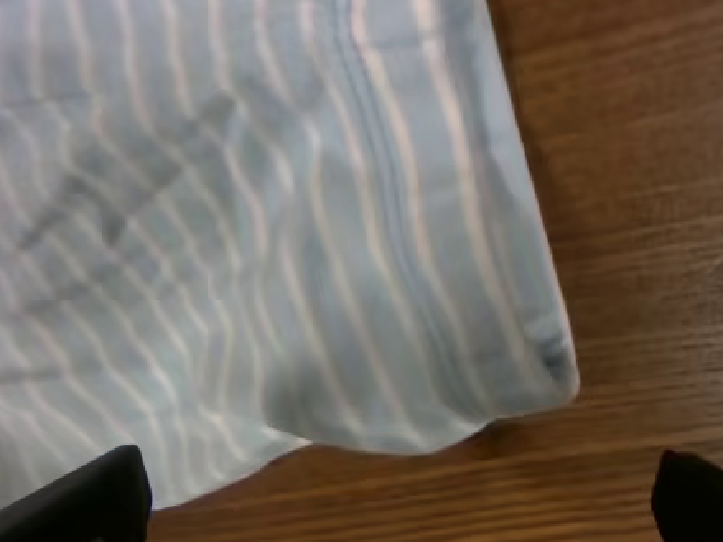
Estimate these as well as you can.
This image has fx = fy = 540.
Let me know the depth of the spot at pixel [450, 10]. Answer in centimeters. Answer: About 10.8 cm
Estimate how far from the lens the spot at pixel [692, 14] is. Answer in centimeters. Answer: About 9.8 cm
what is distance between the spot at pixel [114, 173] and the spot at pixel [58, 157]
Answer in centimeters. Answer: About 1.5 cm
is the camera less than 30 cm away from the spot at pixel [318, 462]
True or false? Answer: True
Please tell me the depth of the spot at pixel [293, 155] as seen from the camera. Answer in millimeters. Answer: About 124 mm
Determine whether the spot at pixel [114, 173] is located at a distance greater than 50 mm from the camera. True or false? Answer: True
